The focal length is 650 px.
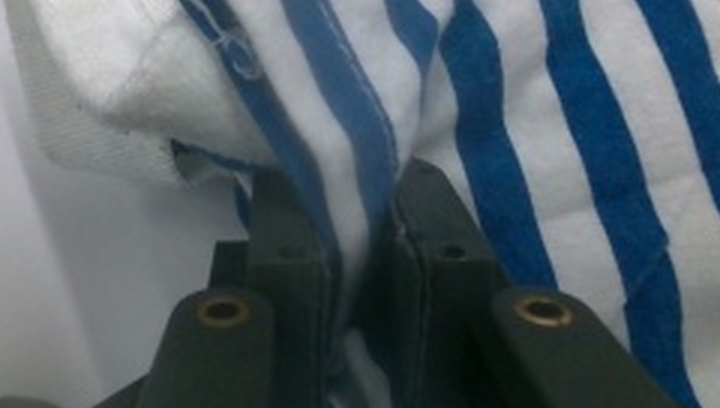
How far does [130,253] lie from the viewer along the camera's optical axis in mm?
136

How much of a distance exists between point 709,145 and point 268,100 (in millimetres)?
82

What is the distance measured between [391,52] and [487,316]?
45 millimetres

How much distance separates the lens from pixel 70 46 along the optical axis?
0.290ft

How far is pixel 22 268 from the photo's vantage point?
0.438 feet

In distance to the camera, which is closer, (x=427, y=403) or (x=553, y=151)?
(x=427, y=403)

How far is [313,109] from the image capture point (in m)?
0.09

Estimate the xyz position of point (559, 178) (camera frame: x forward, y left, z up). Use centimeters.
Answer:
(11.6, -3.4, 0.5)

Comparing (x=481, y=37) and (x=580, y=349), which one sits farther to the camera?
(x=481, y=37)

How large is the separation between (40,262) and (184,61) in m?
0.07

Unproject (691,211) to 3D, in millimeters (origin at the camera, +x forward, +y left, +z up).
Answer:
(119, -56, -1)

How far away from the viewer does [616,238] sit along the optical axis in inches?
4.54

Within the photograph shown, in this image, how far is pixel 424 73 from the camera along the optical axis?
0.10 metres

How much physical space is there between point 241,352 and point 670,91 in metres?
0.10

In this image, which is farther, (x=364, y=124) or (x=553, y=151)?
(x=553, y=151)

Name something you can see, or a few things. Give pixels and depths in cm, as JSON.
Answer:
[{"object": "plain white cuff", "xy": [100, 64], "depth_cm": 8.9}]

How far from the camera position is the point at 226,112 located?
0.09 meters

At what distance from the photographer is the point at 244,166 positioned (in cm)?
9.8
